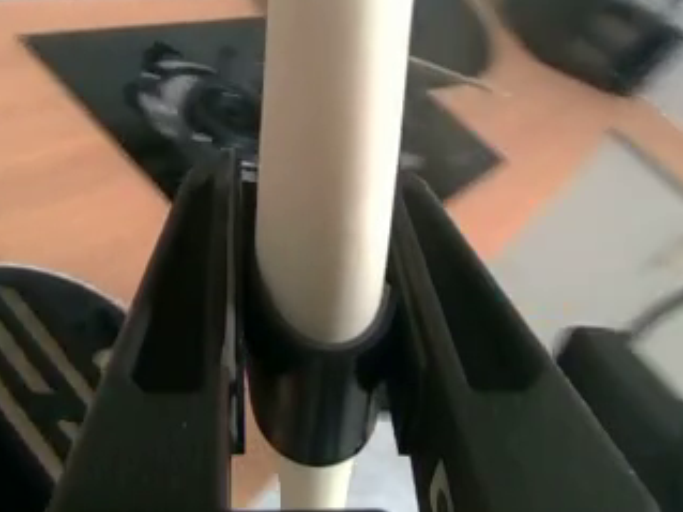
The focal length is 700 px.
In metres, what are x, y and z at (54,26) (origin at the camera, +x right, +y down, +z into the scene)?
(-0.295, -0.236, 0.673)

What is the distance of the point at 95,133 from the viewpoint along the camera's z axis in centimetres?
61.0

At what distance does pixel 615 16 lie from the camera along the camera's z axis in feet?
4.938

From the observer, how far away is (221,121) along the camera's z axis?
27.57 inches

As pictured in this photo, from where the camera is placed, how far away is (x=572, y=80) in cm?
158.1

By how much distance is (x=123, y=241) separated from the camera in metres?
0.556

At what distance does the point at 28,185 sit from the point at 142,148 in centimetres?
12.8

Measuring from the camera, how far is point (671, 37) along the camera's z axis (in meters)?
1.545

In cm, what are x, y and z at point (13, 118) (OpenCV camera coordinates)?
(-28.3, -11.8, 56.5)

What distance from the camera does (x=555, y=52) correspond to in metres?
1.554

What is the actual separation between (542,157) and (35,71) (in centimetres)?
84.3

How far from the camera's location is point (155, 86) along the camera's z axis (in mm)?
691

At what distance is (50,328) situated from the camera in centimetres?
27.4

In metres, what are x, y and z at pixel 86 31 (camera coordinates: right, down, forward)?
(-0.269, -0.238, 0.696)
